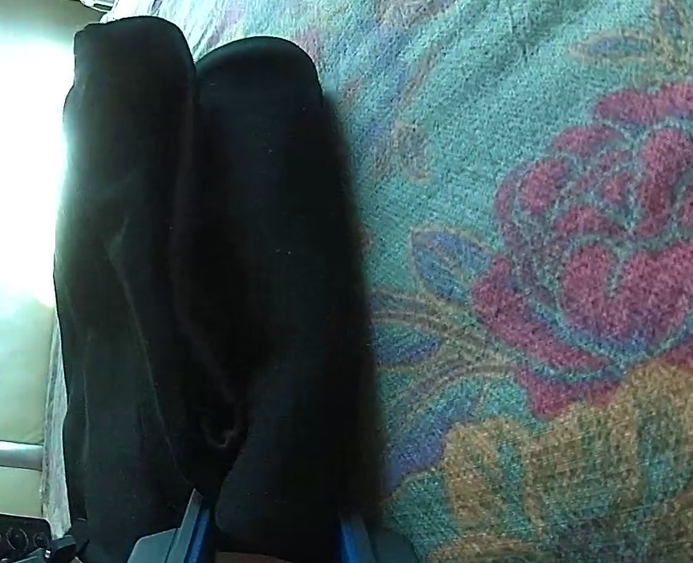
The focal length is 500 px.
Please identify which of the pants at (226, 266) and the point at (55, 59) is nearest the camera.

The pants at (226, 266)

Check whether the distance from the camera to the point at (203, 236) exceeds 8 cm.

Yes

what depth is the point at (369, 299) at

12.6 cm

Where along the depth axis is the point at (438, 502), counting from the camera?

9.6 cm

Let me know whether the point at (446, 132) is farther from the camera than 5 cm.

Yes

